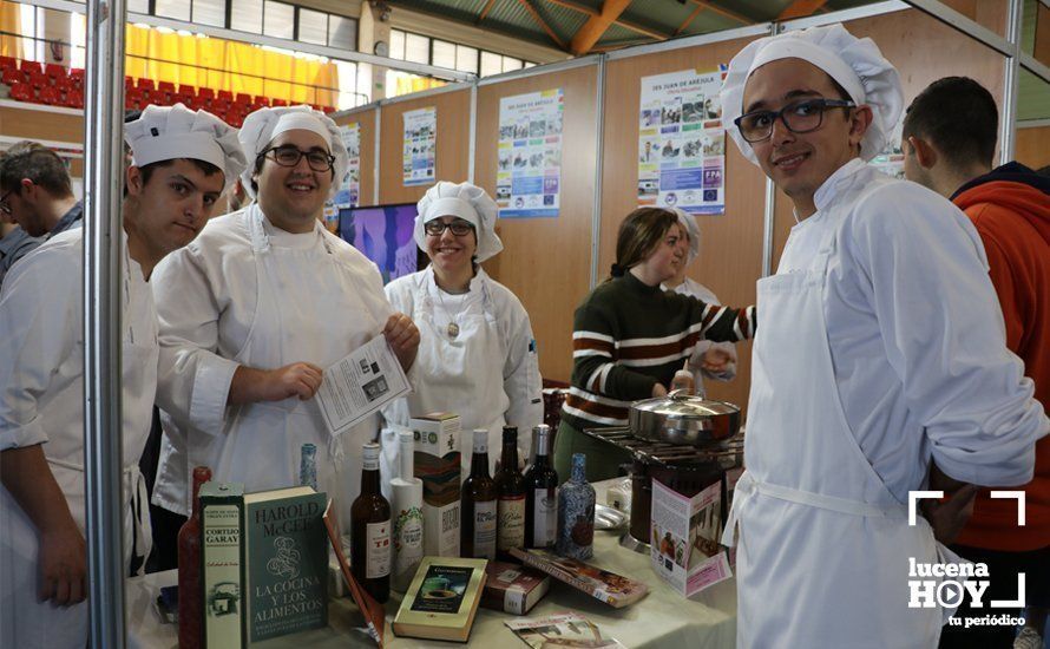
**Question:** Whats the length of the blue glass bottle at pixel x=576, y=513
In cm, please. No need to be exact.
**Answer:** 21 cm.

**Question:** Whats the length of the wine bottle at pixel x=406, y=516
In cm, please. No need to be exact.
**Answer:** 30 cm.

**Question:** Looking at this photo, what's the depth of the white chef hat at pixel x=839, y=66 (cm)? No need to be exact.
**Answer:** 170 cm.

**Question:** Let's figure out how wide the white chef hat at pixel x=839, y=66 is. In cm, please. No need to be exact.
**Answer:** 27 cm.

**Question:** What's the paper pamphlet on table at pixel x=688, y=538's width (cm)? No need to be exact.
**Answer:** 14 cm.

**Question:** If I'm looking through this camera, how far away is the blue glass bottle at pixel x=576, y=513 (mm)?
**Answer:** 1946 mm.

